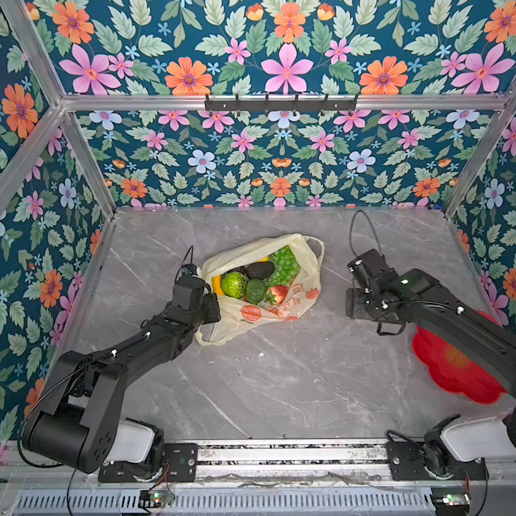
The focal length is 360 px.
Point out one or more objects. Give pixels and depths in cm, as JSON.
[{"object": "white vent grille", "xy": [31, 502], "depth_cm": 71.5}]
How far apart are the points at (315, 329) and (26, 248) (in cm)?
75.3
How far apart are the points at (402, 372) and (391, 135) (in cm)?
66.4
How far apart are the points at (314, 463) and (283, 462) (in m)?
0.067
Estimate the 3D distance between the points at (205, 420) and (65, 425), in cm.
43.6
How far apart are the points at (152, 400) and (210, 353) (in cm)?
17.2
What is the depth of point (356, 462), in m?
0.767
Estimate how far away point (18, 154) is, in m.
0.801
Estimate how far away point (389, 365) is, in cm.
89.3
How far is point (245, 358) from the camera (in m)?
0.903
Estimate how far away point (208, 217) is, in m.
1.218
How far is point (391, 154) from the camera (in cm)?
110.5
